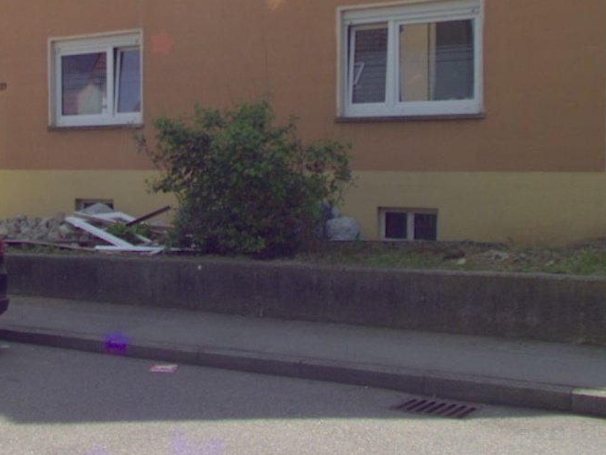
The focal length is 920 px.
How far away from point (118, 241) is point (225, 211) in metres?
1.89

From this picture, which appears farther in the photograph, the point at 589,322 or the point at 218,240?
the point at 218,240

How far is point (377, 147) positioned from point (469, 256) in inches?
119

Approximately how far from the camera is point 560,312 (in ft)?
26.4

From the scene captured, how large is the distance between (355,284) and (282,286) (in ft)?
2.64

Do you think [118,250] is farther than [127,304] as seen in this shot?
Yes

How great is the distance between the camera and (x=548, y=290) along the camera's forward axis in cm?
815

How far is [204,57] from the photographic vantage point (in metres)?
13.1

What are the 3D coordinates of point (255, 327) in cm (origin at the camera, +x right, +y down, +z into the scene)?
(-48, 94, 901)

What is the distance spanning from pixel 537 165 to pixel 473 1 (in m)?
2.08

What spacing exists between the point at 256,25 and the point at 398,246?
3767 millimetres

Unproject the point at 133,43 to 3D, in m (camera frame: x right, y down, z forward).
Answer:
(-2.56, -2.72, 13.66)

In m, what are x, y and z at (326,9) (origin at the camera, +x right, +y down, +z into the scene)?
(0.29, -2.79, 12.25)

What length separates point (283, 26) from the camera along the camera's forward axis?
1250 cm

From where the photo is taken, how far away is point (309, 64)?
12400mm

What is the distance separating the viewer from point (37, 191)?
14534 millimetres

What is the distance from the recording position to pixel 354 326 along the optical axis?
8847 millimetres

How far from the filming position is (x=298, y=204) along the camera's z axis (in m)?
10.7

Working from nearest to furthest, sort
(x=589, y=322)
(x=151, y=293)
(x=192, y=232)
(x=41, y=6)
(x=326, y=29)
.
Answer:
(x=589, y=322)
(x=151, y=293)
(x=192, y=232)
(x=326, y=29)
(x=41, y=6)

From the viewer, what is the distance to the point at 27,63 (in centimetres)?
1448

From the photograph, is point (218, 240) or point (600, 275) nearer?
point (600, 275)

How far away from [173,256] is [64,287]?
1380 millimetres

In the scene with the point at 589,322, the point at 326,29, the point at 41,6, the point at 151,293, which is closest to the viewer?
the point at 589,322
